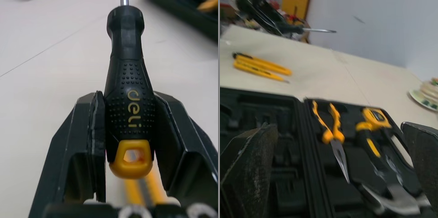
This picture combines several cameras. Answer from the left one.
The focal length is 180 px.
Q1. depth from camera for the screwdriver at (129,91)
A. 77 mm
B. 324 mm
C. 158 mm
A1. A. 77 mm

Q2. Tell me the distance from the viewpoint to the point at (118,106).
A. 39 mm
B. 77 mm
A2. B. 77 mm

Q3. Give the depth of the point at (144,113) relative to the camera.
A. 34 mm
B. 76 mm
A3. B. 76 mm

Q4. How far does the point at (140,130) lie from the point of view of this shot?
A. 45 mm
B. 74 mm
A4. B. 74 mm

Q5. How far away does the point at (122,56) sit from the point where this was shot?
A. 87 mm
B. 177 mm
A5. A. 87 mm

